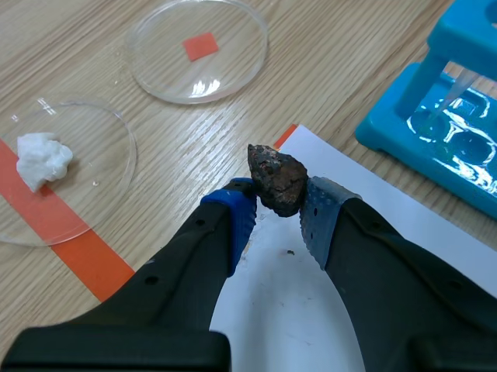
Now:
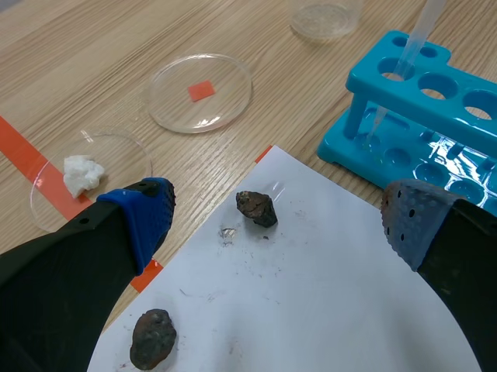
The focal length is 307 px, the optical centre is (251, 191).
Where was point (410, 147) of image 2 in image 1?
[489, 133]
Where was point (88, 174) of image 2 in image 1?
[51, 160]
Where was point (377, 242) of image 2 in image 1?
hidden
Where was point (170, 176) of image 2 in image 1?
[161, 163]
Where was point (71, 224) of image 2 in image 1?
on the gripper
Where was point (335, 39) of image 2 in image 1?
out of view
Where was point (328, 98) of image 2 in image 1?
[368, 60]
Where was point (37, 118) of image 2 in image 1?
out of view
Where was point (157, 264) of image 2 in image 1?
hidden
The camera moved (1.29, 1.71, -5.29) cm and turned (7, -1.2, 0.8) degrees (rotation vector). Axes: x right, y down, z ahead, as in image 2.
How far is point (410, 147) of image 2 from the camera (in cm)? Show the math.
In image 1: (489, 133)
Lens distortion: small
Without the rotation = (489, 133) rotated by (-7, 1.2, -0.8) degrees = (495, 167)
Disparity in x = 495 - 410 = 85 px
Pixels from centre = 495 - 251 = 244 px
Depth = (focal length * move right - pixels from centre * move ahead) / disparity = (307 * 1.29 - 244 * (-5.29)) / 85 = (396.03 - (-1290.76)) / 85 = 1686.79 / 85 = 19.8 cm
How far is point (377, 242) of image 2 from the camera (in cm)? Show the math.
In image 1: hidden, so can't triangulate
Depth by eye ~ 18.5 cm
